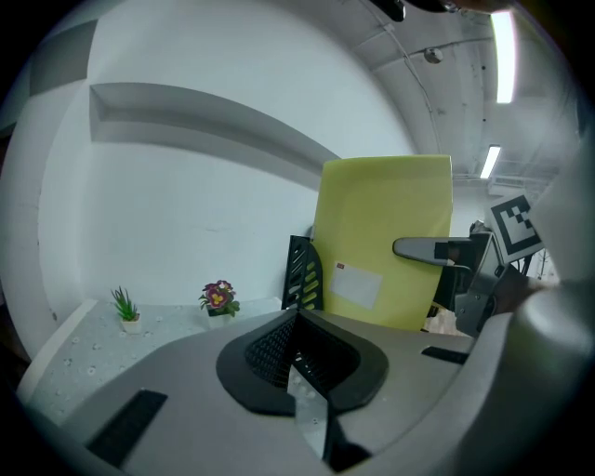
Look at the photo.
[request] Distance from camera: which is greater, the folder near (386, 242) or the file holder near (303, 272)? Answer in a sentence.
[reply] Ranking the folder near (386, 242) and the file holder near (303, 272) by depth, the farther comes out as the file holder.
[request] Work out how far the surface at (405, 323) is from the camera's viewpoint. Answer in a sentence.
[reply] Judging by eye, the surface at (405, 323) is 150 millimetres from the camera.
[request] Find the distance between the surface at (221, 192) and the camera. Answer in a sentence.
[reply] Measured from the camera, the surface at (221, 192) is 499 millimetres away.
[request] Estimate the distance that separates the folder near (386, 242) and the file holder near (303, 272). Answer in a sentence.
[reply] Taking depth into account, the folder near (386, 242) and the file holder near (303, 272) are 164 millimetres apart.
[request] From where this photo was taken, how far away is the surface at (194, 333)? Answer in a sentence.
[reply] From the lens, the surface at (194, 333) is about 302 millimetres away.
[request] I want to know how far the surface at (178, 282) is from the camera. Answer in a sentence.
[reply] From the viewpoint of this photo, the surface at (178, 282) is 424 millimetres away.
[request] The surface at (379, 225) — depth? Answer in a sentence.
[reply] The surface at (379, 225) has a depth from the camera of 196 millimetres.
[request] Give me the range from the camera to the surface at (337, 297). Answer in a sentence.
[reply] The camera sees the surface at (337, 297) at a depth of 230 millimetres.
